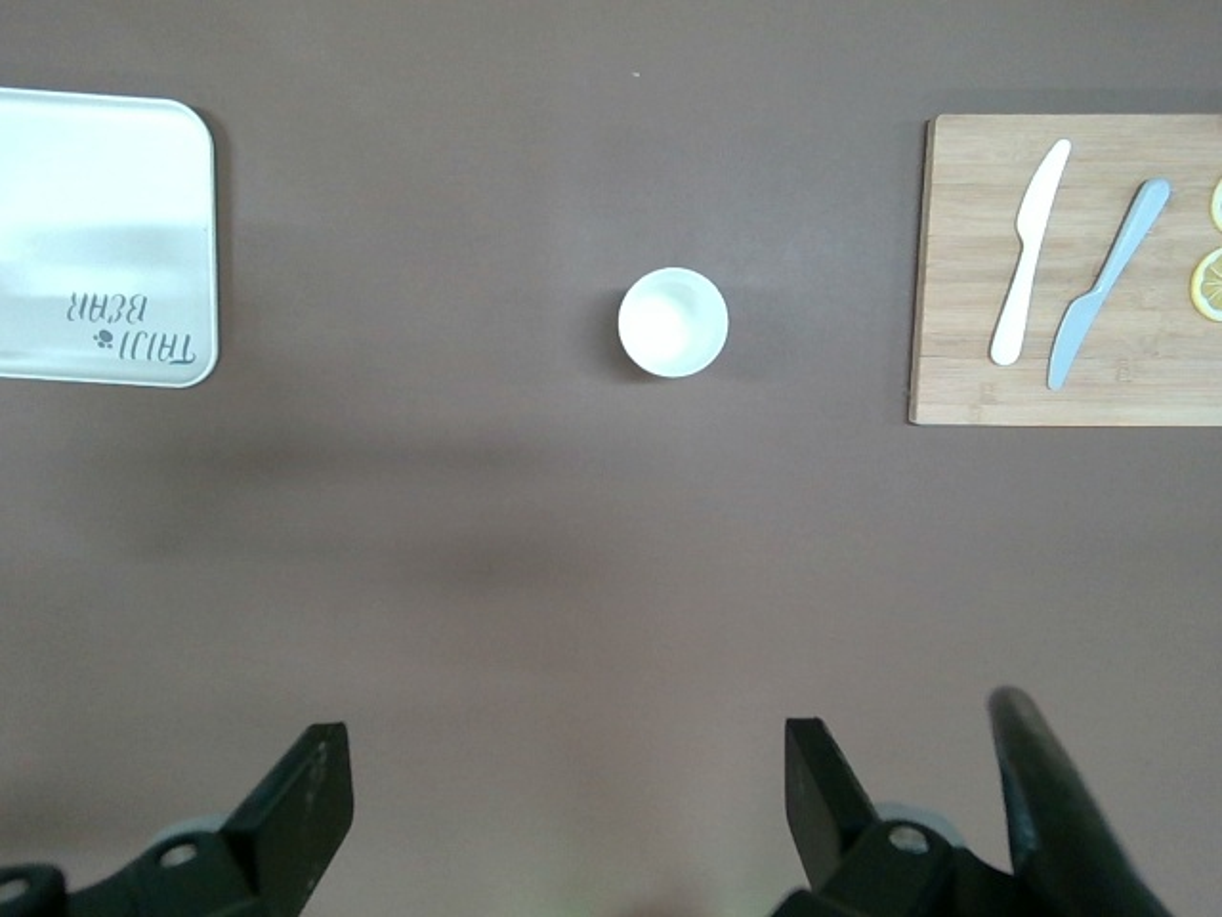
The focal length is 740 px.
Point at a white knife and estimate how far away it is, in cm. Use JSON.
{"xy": [1041, 191], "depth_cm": 56.5}
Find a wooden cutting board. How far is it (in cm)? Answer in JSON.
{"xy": [1148, 367], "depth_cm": 58.8}
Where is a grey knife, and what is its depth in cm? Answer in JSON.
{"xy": [1152, 199], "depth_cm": 56.4}
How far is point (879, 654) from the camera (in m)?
0.641
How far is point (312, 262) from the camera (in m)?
0.591
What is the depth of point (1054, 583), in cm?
63.0
